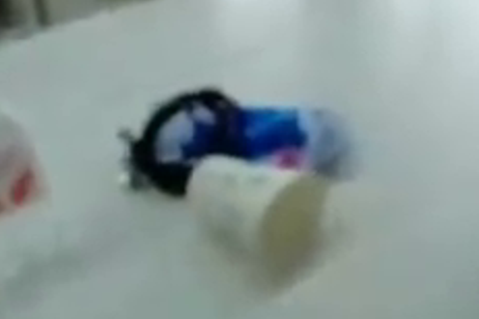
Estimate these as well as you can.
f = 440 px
To fit around the white paper cup, the fingers should spread 6.2 centimetres.
Measured end to end, the white paper cup is approximately 9.8 centimetres.
The white paper cup sits 27.9 centimetres from the camera.
